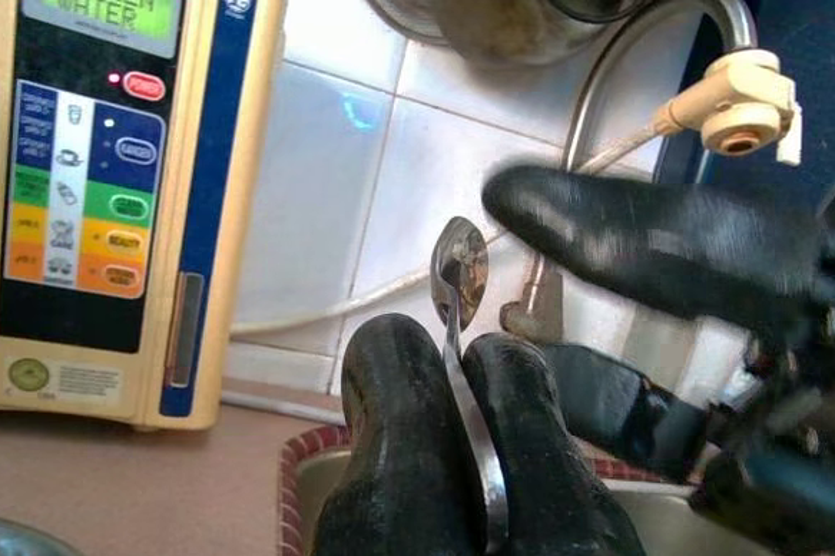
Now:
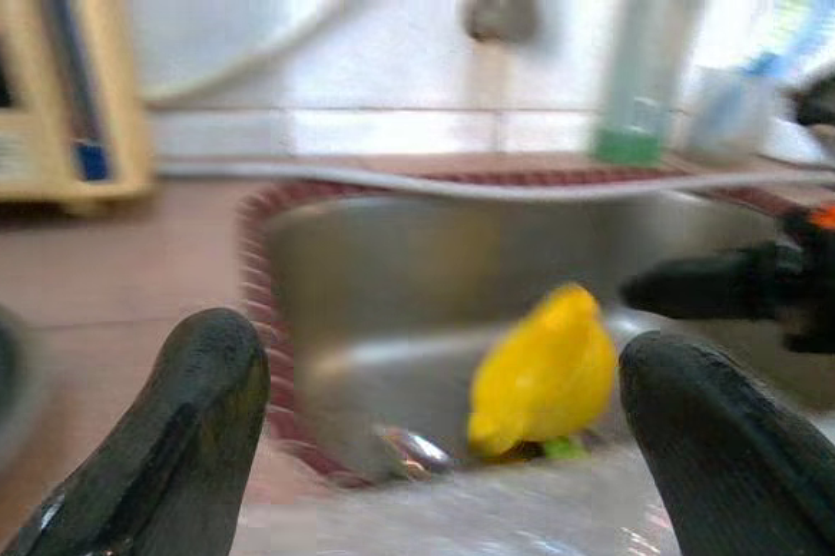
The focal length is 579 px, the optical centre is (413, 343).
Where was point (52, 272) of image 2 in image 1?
[113, 494]
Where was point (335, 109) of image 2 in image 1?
hidden
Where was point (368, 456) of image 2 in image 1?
out of view
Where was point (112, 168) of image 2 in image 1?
[190, 407]
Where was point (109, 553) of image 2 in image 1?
on the gripper
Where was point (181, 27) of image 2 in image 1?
[269, 283]
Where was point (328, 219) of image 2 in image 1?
hidden
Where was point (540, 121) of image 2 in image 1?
hidden
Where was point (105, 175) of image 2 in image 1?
[182, 412]
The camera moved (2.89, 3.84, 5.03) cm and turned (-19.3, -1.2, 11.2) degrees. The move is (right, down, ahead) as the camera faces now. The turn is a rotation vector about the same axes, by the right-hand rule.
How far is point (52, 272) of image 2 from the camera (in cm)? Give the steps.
Same point in image 1: (113, 494)
Lens distortion: small
Corrected for the turn = (113, 494) rotated by (19.3, 1.2, -11.2) degrees = (156, 347)
Disparity in x = 156 − 52 = 104 px
Pixels from centre = 156 − 413 = -257 px
Depth = (focal length × move right − pixels from centre × move ahead) / disparity = (579 × 2.89 − (-257) × 5.03) / 104 = (1673.31 − (-1292.71)) / 104 = 2966.02 / 104 = 28.5 cm
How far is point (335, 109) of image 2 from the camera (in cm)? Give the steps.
Same point in image 1: hidden, so can't triangulate
Estimated depth ≈ 48.0 cm
